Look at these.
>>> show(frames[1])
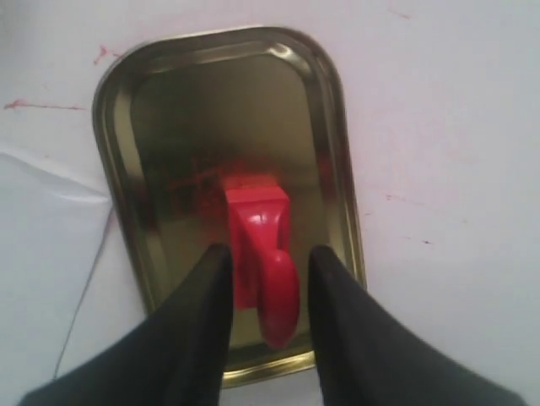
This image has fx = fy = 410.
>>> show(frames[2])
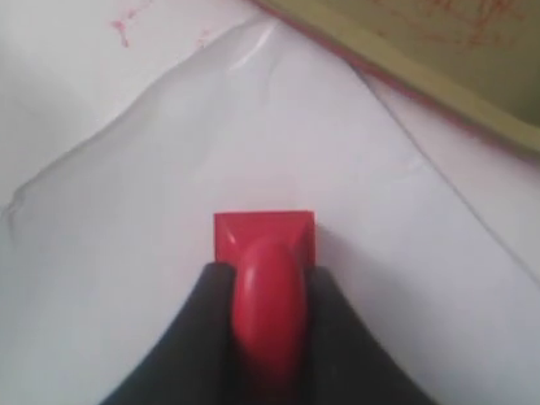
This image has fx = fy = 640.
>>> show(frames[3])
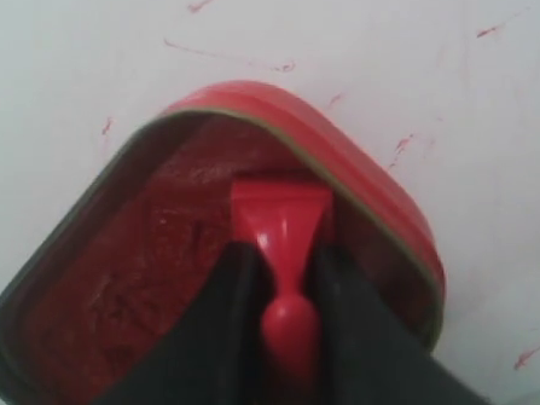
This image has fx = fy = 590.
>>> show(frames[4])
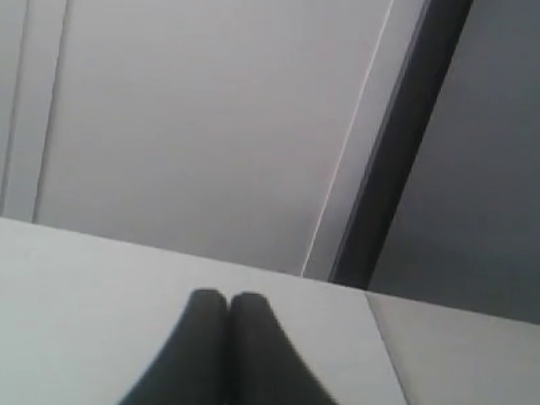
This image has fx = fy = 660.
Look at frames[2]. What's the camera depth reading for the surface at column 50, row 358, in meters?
0.140 metres
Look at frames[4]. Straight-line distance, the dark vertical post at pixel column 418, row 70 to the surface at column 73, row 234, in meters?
0.497 metres
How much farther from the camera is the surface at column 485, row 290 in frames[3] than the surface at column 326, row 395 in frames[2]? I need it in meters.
0.116 metres
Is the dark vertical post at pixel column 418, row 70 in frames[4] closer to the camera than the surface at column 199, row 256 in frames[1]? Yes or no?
No
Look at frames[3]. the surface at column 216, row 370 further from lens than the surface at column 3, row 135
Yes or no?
No
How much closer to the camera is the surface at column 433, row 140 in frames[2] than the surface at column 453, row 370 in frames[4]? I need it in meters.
0.625 metres
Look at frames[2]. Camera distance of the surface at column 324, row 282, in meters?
0.110 metres
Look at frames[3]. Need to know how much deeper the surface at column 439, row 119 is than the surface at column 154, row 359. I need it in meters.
0.105 metres
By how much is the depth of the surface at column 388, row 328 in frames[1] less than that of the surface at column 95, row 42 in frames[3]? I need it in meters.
0.111 metres
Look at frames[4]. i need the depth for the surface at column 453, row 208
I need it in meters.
0.955 metres
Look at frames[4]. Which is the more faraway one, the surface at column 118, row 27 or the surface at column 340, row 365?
The surface at column 118, row 27
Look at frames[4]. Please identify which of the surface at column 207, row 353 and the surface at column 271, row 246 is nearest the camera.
The surface at column 207, row 353
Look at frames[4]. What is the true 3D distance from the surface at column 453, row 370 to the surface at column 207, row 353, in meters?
0.732 metres
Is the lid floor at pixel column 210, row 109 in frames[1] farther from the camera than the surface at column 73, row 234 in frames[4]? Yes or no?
No
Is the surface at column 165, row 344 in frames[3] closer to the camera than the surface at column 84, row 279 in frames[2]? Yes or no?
Yes
